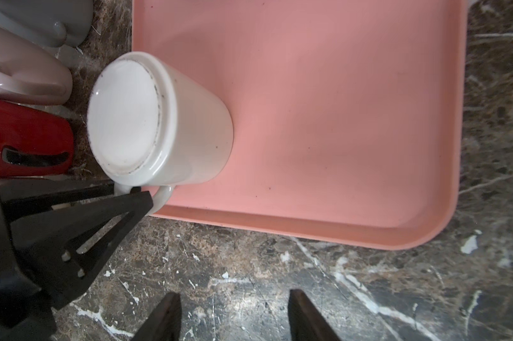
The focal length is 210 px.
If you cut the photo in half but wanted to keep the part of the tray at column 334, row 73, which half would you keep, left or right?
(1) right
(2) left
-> (1) right
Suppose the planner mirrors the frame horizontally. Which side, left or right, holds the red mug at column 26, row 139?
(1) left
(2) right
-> (2) right
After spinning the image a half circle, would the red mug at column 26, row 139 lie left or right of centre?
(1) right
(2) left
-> (1) right
